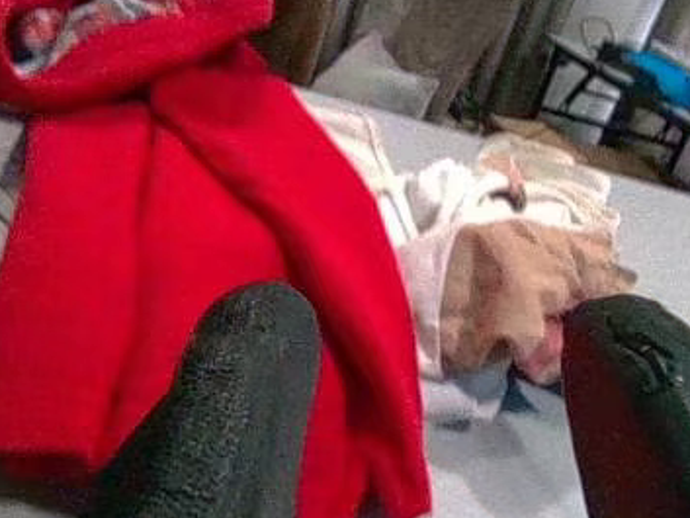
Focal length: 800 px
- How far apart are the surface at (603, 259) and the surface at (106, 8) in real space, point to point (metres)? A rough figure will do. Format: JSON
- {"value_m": 0.29}
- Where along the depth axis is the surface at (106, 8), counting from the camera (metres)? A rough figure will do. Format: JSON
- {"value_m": 0.41}
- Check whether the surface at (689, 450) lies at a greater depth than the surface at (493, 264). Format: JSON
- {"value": false}
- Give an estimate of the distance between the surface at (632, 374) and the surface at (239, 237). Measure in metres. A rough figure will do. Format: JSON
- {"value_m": 0.27}
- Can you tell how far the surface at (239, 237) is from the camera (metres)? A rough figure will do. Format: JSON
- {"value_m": 0.34}
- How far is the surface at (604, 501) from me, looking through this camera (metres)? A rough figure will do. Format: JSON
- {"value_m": 0.08}
